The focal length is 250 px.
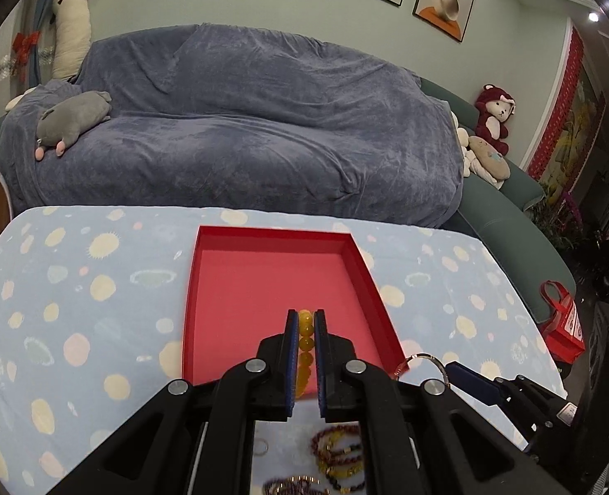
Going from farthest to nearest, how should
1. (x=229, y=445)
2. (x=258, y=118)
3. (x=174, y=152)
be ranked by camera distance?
(x=258, y=118) → (x=174, y=152) → (x=229, y=445)

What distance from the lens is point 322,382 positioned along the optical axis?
0.246 ft

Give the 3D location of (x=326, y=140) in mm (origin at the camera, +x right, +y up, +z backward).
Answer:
(96, 459, -1023)

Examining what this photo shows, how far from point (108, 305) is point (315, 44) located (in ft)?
5.019

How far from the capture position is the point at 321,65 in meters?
1.096

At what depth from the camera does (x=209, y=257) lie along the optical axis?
14.45 inches

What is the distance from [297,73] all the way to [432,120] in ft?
2.509

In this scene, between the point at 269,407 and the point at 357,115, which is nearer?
the point at 269,407

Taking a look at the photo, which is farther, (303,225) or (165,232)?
(303,225)

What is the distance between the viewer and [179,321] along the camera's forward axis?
0.919ft

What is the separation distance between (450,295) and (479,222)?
0.819 metres

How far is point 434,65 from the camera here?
1.355m

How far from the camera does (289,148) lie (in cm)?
87.2

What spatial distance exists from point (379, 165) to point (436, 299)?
0.711 meters

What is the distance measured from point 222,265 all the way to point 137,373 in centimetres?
19.8

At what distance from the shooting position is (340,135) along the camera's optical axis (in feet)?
3.678

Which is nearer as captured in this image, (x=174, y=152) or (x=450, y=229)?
(x=174, y=152)

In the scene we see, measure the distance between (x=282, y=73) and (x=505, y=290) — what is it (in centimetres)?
125.5

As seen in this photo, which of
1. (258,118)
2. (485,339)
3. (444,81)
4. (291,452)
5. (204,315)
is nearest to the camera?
(291,452)

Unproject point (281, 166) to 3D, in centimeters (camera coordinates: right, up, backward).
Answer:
(-8.1, 28.0, -84.7)

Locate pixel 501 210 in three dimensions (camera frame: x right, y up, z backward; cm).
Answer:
(104.4, 20.1, -103.8)

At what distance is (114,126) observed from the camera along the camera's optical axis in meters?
0.781

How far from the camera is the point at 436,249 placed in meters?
0.536
